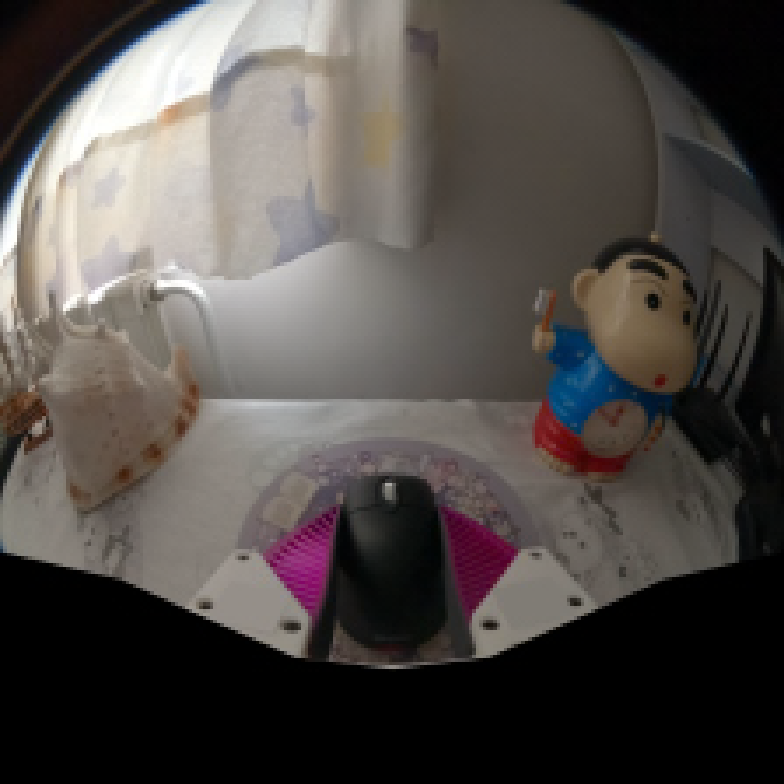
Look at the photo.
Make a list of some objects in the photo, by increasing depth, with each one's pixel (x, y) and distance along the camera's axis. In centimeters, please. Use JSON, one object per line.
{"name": "cartoon boy figurine clock", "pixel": [617, 379], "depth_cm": 19.1}
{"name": "round purple floral mat", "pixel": [316, 481], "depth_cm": 23.7}

